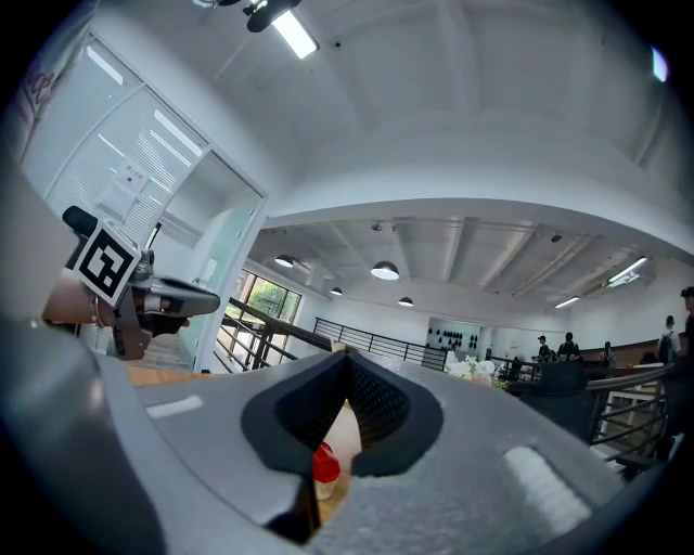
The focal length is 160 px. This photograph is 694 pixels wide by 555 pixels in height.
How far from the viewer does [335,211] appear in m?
1.59

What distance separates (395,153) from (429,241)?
9.913ft

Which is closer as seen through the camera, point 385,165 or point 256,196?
point 385,165

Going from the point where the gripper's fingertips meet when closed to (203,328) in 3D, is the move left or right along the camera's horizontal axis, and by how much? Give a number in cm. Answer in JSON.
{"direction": "left", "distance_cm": 157.1}

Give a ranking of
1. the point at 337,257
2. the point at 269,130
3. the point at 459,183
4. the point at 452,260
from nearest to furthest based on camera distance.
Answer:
the point at 459,183
the point at 269,130
the point at 452,260
the point at 337,257

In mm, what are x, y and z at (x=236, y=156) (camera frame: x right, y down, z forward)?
(-1284, -1330, 1464)

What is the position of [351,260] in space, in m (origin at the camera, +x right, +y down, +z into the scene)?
(0.178, -0.364, 6.028)

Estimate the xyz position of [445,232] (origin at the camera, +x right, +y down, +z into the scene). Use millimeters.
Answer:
(2332, -904, 3502)

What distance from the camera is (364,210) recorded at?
1.45m

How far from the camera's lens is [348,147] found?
6.412 ft

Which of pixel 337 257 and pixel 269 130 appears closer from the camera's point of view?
pixel 269 130

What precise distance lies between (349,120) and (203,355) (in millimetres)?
3400

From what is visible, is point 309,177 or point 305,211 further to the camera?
point 309,177

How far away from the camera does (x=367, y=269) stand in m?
6.35

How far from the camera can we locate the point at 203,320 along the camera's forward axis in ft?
4.74

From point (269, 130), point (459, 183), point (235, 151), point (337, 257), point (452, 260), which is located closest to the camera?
point (459, 183)

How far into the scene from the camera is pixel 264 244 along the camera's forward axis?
478.1 centimetres

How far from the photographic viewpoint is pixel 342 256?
587.4 centimetres

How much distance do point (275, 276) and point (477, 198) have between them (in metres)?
5.73

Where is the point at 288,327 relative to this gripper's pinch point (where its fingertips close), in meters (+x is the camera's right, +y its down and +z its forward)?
(-0.470, 0.420, 1.155)

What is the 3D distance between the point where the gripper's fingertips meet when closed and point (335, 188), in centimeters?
182.1

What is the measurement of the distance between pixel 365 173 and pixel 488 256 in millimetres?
4276

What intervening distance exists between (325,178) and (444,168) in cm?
132.4

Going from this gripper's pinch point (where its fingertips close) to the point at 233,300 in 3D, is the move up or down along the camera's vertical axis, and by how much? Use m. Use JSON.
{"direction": "down", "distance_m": 0.315}

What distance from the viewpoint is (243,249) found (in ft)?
5.72

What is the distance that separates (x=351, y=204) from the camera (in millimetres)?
1429

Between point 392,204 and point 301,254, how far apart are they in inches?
201.39
